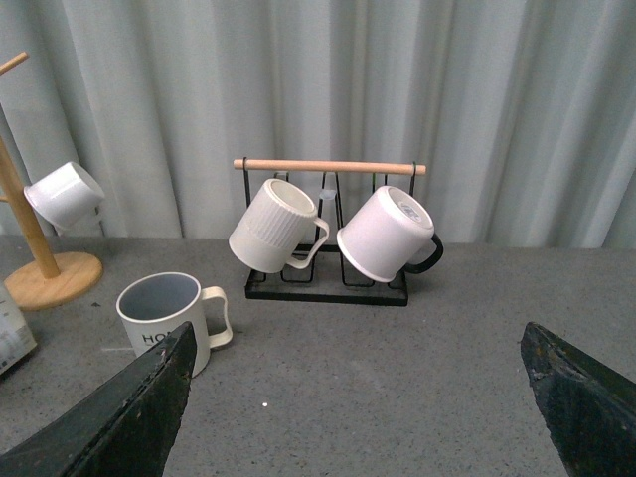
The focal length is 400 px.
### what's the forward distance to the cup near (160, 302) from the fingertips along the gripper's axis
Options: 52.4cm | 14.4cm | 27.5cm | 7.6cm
27.5cm

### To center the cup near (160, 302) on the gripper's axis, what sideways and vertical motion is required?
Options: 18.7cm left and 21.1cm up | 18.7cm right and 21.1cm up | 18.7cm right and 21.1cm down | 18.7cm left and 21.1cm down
18.7cm left and 21.1cm down

